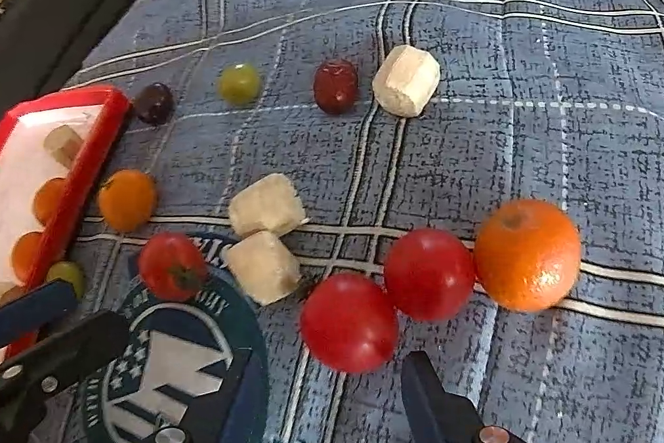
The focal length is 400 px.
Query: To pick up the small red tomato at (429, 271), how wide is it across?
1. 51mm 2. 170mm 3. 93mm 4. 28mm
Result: 4
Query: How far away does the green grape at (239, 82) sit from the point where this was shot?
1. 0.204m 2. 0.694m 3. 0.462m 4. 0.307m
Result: 1
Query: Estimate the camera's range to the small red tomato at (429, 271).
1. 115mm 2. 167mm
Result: 1
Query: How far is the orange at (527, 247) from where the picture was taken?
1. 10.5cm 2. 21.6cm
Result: 1
